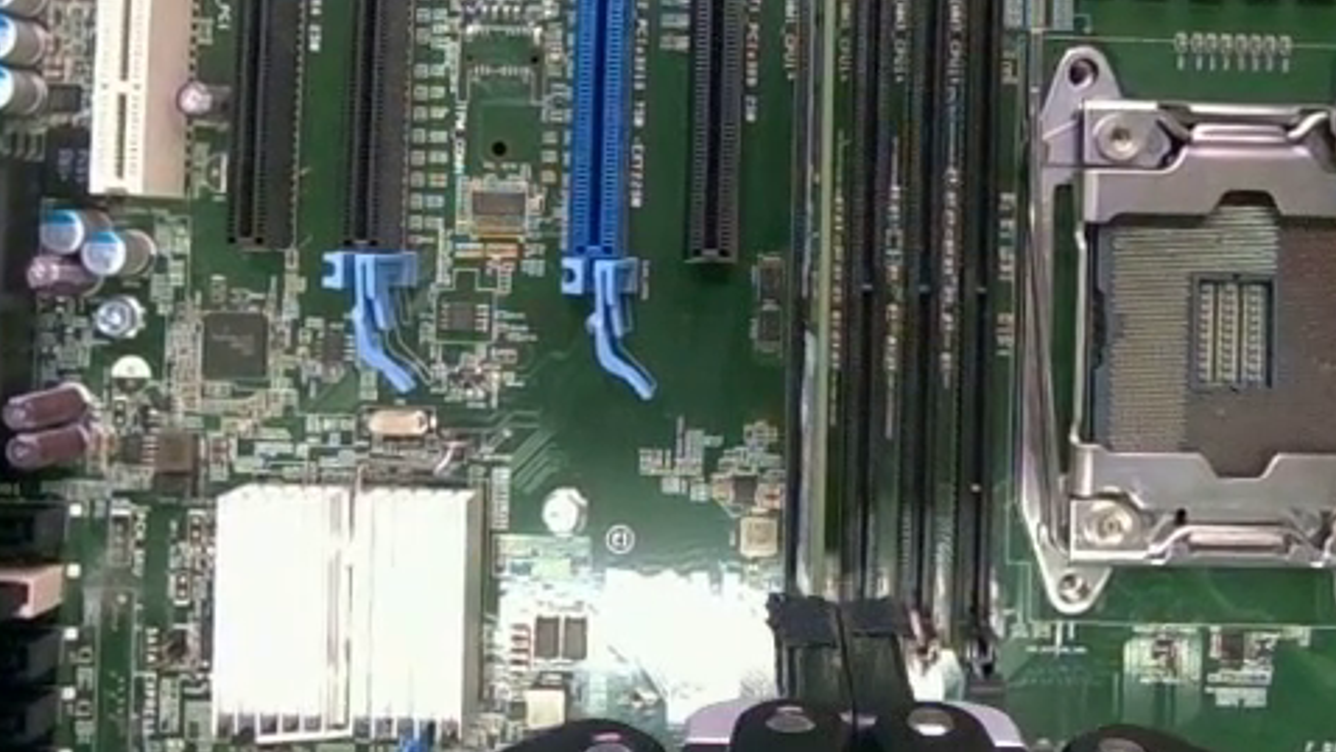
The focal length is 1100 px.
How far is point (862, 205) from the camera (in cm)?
20.1
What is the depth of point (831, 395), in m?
0.200
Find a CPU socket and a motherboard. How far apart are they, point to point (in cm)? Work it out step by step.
CPU socket: pixel (1242, 398), depth: about 20.0 cm
Motherboard: pixel (962, 82), depth: about 20.3 cm
Offset in the image plane: about 7.7 cm
Depth offset = 20.3 - 20.0 = 0.3 cm
Total distance = sqrt(offset in the image plane^2 + depth offset^2) = sqrt(7.7^2 + 0.3^2) = 7.7 cm
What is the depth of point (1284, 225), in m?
0.200
